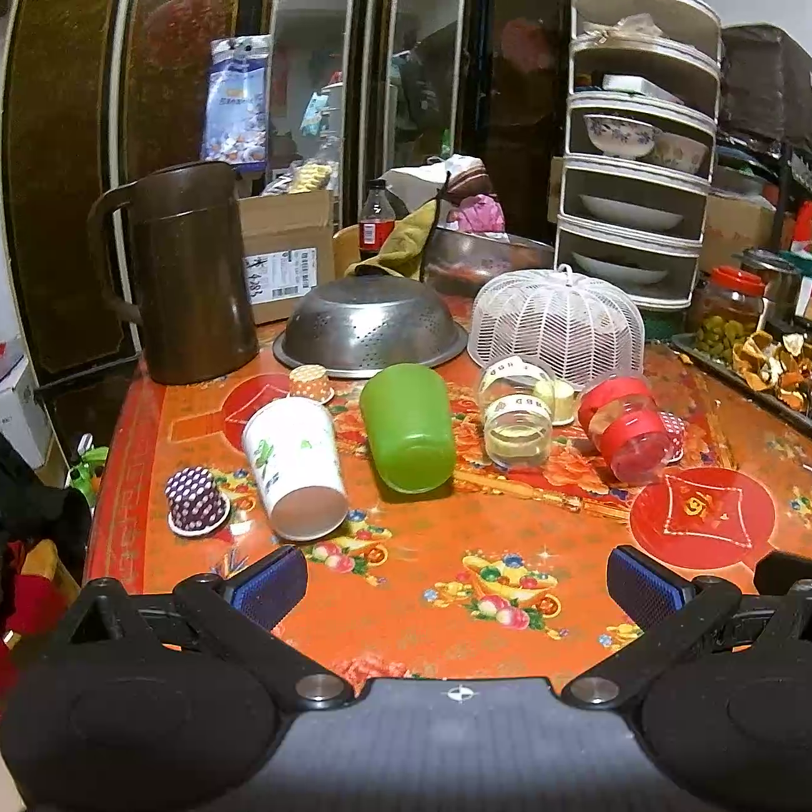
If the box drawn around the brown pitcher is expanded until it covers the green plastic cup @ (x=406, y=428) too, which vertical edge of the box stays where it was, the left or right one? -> left
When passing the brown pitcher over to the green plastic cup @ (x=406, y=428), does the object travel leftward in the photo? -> no
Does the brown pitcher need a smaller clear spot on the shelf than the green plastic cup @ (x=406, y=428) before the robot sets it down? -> no
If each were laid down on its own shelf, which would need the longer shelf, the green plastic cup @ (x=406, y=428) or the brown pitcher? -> the brown pitcher
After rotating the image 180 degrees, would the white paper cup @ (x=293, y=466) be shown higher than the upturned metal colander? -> yes
